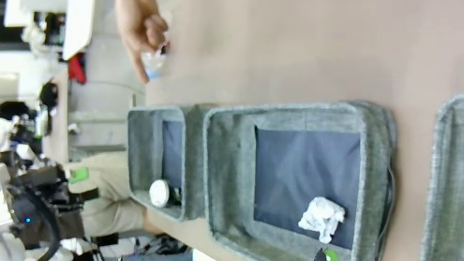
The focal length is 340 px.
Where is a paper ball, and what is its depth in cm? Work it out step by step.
Location: (321, 216)
Edge pixels: (306, 209), (337, 228)
Span in pixels = √((337 - 306)² + (228 - 209)²) = 36 px
True span ≈ 4.8 cm
Distance = focal length × true span / span in pixels = 340 × 4.8 / 36 = 45.3 cm
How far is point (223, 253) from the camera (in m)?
0.683
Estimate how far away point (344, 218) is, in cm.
42.8
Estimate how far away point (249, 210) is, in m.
0.590
